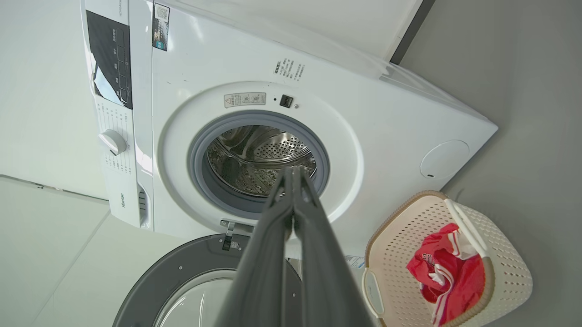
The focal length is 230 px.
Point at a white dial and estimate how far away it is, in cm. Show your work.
Location: (112, 140)
Edge pixels: (105, 131), (121, 152)
Size in the image = √((121 − 105)² + (152 − 131)²) = 26 px
True size ≈ 5.3 cm
Distance = focal length × true size ÷ size in the image = 230 × 5.3 ÷ 26 = 46.9 cm
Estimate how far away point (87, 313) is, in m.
0.936
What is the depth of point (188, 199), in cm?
60.9
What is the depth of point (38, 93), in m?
1.039
